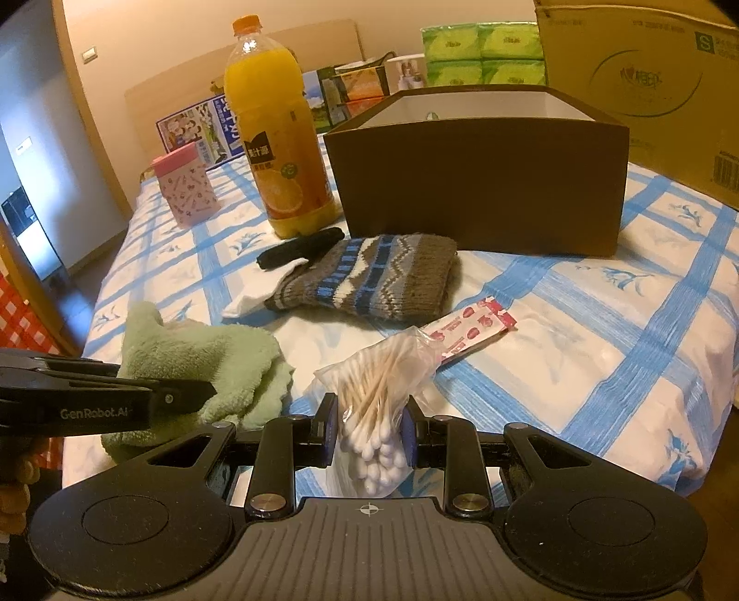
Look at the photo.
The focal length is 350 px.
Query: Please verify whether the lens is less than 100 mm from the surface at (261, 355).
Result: No
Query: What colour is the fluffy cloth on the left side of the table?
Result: The fluffy cloth is light green.
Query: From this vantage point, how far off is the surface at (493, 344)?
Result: 209 mm
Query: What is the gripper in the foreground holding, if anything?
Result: It is holding a clear plastic bag of cotton swabs between its black fingers.
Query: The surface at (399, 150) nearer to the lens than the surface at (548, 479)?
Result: No
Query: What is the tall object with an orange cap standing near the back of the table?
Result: It is a plastic bottle of orange drink.
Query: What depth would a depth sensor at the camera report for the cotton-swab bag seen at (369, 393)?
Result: 154 mm
